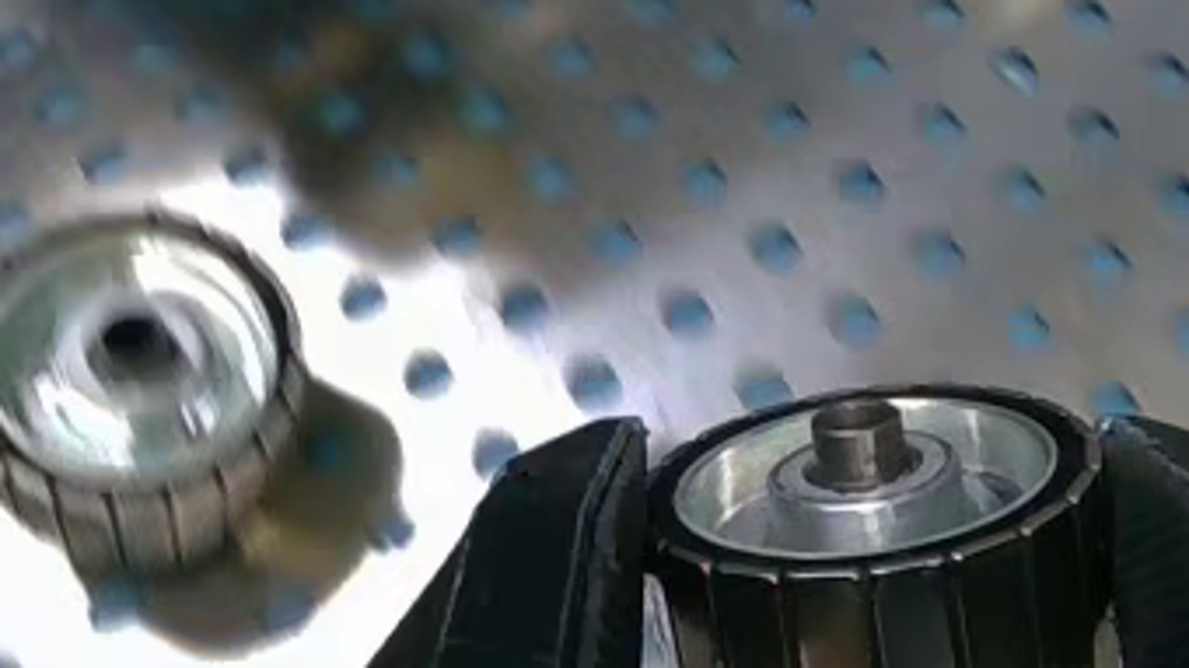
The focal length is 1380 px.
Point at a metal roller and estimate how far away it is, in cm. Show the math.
Location: (879, 554)
Edge pixels: (669, 624), (1102, 592)
Span in the image = √((1102 − 669)² + (624 − 592)²) = 434 px
Physical span ≈ 3.0 cm
Depth = focal length × physical span ÷ span in the image = 1380 × 3.0 ÷ 434 = 9.5 cm
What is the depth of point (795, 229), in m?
0.179
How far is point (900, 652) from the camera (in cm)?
8.9
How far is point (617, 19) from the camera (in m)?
0.198
